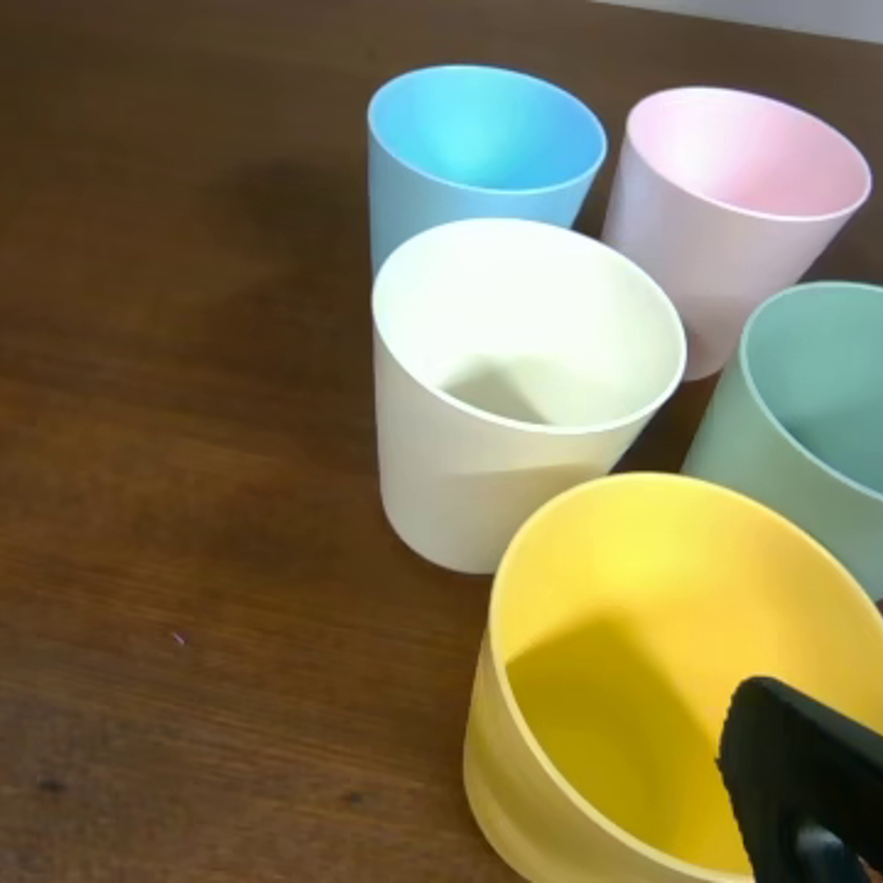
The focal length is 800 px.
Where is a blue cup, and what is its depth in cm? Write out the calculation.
Position in the image: (484, 138)
Endpoints: (368, 175), (598, 125)
Apparent size = sqrt((598 - 368)^2 + (175 - 125)^2) = 235 px
Real size: about 7.7 cm
Distance from the camera = focal length * real size / apparent size = 800 * 7.7 / 235 = 26.2 cm
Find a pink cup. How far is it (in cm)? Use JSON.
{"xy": [739, 185], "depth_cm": 28.7}
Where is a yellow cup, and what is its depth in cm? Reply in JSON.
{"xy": [670, 592], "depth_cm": 18.4}
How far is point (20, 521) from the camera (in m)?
0.249
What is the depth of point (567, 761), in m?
0.207
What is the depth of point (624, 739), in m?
0.210
